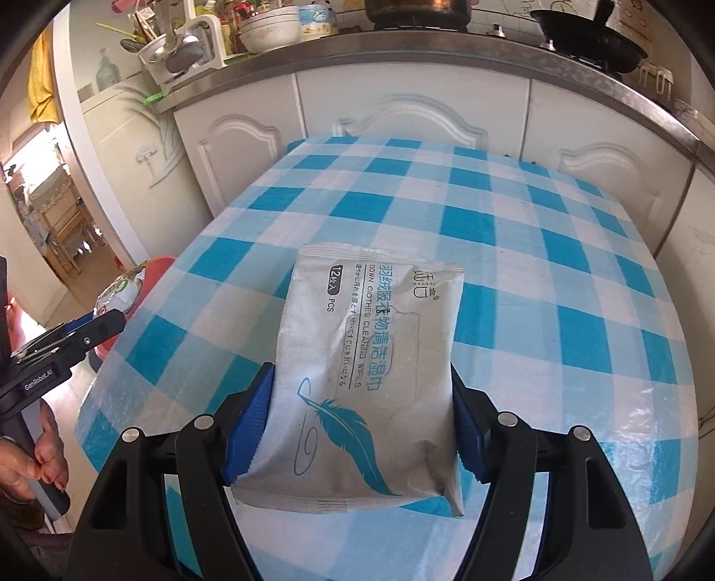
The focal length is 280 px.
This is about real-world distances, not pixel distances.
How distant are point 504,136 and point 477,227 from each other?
261 mm

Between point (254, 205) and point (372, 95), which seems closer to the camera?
point (254, 205)

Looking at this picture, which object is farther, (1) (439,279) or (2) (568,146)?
(2) (568,146)

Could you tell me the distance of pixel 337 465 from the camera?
84 millimetres

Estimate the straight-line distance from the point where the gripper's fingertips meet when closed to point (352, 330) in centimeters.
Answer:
2.3

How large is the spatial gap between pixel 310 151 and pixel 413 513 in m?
0.489

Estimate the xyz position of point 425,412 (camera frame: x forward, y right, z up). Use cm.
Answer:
(9.4, 2.5, -4.3)

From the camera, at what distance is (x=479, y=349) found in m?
0.171

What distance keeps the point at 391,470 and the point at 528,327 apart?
0.154 meters

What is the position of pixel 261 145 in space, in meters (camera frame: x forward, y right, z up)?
(0.525, -0.221, 0.339)

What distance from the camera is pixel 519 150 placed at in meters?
0.370

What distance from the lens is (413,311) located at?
12.6 centimetres

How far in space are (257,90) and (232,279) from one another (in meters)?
0.458

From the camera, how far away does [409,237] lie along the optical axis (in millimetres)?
248

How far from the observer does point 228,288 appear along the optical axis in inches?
8.77

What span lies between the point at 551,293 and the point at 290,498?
23.5cm

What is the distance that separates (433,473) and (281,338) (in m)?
0.086

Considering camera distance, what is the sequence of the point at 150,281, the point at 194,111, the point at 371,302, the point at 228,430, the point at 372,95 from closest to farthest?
the point at 228,430
the point at 371,302
the point at 372,95
the point at 150,281
the point at 194,111

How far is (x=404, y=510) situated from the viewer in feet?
0.366

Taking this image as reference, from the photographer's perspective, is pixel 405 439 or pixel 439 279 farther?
pixel 439 279

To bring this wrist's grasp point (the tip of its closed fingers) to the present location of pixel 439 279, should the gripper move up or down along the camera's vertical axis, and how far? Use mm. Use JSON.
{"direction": "up", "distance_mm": 45}

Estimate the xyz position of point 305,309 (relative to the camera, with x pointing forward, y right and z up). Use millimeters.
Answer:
(131, -26, -6)

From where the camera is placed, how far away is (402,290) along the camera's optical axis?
5.29 inches

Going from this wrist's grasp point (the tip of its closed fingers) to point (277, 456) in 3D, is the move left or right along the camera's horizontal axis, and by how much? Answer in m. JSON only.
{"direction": "left", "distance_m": 0.031}

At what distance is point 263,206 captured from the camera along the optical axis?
1.012 ft

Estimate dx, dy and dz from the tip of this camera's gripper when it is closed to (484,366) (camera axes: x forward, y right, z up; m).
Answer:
(0.033, 0.080, -0.010)

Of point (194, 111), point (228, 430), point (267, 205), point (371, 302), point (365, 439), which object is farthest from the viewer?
point (194, 111)
